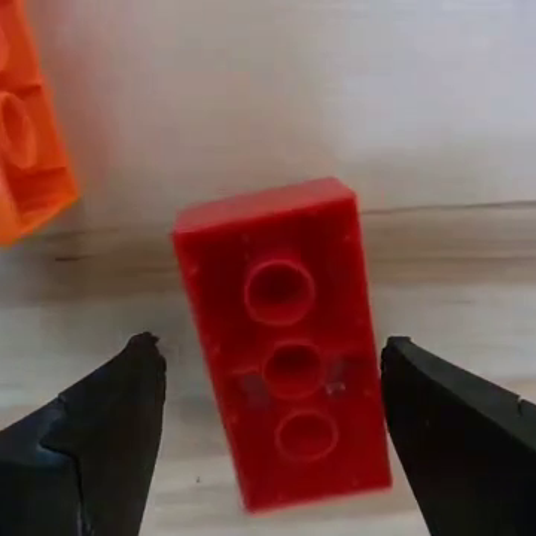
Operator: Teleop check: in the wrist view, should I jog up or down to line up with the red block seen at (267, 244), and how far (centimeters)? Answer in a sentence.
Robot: You need 3.1 cm up.
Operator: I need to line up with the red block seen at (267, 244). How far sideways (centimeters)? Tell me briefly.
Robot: 0.4 cm left, more or less.
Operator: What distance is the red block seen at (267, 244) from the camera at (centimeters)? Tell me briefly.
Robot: Depth: 8.6 cm.
